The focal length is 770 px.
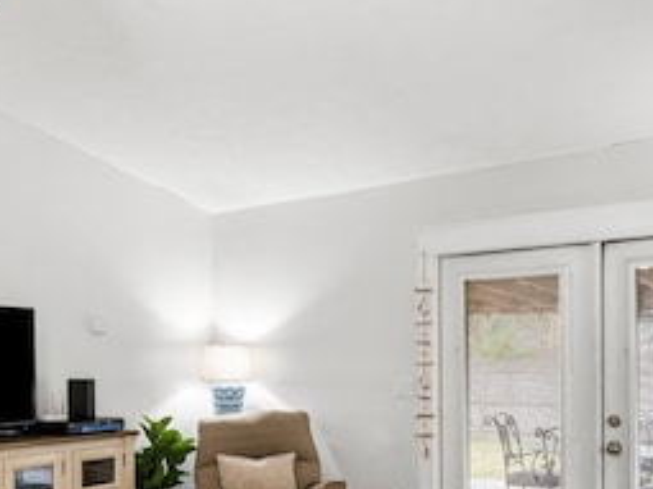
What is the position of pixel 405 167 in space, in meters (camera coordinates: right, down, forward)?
(0.42, -0.41, 4.70)

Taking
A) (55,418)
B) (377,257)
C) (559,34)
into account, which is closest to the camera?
(559,34)

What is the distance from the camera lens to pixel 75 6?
324 cm

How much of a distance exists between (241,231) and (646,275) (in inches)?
99.6

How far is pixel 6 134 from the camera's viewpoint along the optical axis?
419 cm

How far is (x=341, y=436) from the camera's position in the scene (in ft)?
16.0

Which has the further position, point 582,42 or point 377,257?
point 377,257

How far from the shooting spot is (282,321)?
5240 mm

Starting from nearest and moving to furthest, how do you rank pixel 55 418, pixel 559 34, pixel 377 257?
pixel 559 34 < pixel 55 418 < pixel 377 257

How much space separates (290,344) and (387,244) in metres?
0.94

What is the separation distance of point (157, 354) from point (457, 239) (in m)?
2.03

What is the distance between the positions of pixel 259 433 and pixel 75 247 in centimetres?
159

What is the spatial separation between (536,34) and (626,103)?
2.49ft

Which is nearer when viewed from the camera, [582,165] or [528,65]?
[528,65]

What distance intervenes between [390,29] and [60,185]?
2.20 meters

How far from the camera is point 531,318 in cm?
451

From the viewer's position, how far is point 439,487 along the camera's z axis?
14.9 ft

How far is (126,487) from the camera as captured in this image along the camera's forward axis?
4.08 meters

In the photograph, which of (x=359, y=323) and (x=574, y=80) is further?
(x=359, y=323)

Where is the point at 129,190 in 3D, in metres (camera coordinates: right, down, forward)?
(-1.30, -0.35, 4.99)

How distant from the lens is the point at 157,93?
3.97m

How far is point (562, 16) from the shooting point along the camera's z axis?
3.24m

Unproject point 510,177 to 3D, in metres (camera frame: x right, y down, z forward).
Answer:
(0.96, -0.33, 4.55)
